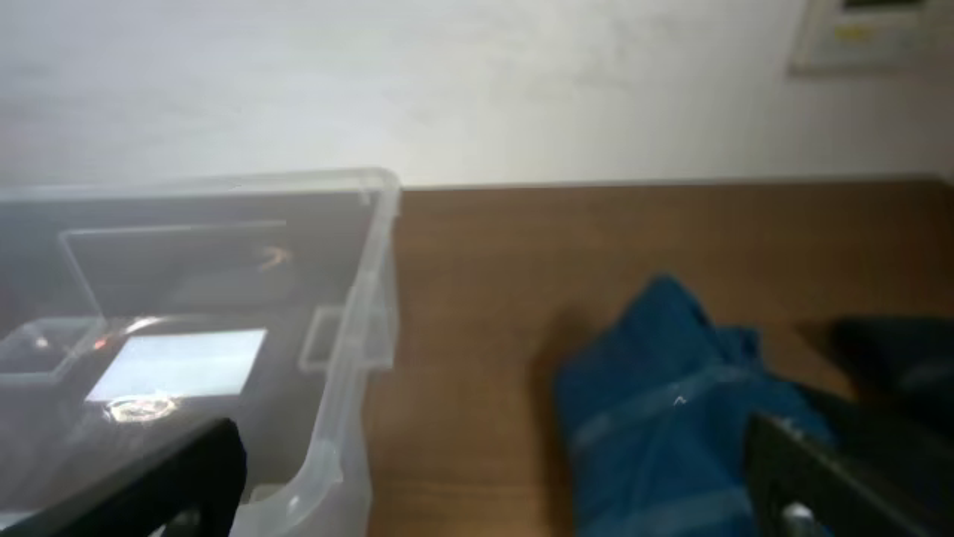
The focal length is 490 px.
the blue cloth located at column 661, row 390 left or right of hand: right
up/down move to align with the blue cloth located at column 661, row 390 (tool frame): down 9.9 cm
